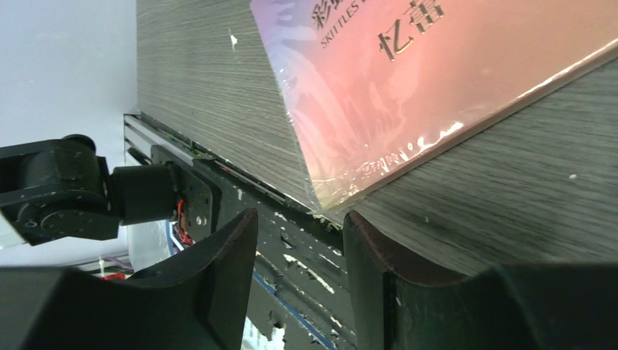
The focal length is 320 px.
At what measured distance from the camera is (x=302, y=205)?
0.203 m

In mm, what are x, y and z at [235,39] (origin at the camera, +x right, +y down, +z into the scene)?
(-56, -112, 250)

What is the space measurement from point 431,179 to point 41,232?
30.8cm

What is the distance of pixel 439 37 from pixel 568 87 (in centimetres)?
4.5

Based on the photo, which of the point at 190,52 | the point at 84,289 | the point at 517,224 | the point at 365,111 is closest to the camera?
the point at 84,289

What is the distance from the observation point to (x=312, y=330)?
0.200 m

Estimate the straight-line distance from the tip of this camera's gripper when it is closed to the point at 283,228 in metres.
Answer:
0.074

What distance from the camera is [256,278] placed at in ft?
0.807

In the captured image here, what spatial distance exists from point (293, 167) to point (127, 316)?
6.45 inches

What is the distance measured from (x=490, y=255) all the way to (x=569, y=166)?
40mm

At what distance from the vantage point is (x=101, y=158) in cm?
32.2

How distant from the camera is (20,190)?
0.244 meters

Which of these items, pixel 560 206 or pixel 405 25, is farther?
pixel 405 25

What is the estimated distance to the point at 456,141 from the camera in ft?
0.397

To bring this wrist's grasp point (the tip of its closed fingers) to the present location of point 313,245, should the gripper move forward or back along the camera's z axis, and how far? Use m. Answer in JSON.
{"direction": "forward", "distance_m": 0.047}

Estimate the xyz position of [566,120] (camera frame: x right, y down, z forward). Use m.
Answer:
(0.081, -0.018, 0.097)

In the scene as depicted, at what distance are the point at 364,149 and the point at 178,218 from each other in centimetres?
25.5

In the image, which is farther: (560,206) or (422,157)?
(422,157)

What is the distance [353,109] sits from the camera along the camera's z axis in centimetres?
15.1

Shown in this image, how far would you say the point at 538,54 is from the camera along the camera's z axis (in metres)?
0.096

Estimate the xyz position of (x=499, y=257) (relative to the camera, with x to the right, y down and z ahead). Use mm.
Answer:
(71, 29, 115)

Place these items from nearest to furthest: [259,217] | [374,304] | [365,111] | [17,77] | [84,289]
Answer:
[84,289], [374,304], [365,111], [259,217], [17,77]

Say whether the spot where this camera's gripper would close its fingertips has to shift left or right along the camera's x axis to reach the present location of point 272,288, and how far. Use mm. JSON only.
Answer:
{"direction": "left", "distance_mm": 21}

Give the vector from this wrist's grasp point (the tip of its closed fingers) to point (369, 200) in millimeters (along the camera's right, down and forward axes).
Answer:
(36, -7, 11)

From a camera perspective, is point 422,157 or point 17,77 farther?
point 17,77

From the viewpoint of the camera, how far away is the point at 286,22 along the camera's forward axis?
0.184m

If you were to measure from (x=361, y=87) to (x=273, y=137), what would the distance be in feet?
0.291
